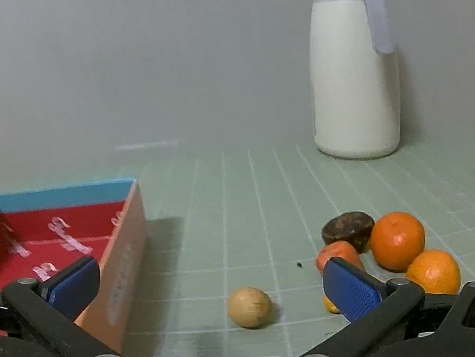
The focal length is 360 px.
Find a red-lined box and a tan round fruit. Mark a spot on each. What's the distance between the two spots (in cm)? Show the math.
Red-lined box: at (21, 241), depth ≈ 33.8 cm
Tan round fruit: at (249, 306), depth ≈ 20.1 cm
Difference in the image plane ≈ 22.5 cm
Depth difference = 33.8 - 20.1 = 13.7 cm
Straight-line distance = √(difference in the image plane² + depth difference²) = √(22.5² + 13.7²) = 26.3 cm
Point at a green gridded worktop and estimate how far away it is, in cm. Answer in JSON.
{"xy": [237, 188], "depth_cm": 42.4}
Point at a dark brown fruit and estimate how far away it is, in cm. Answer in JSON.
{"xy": [347, 227], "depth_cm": 26.0}
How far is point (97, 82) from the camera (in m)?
0.57
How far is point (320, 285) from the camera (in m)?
0.24
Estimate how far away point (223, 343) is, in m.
0.20
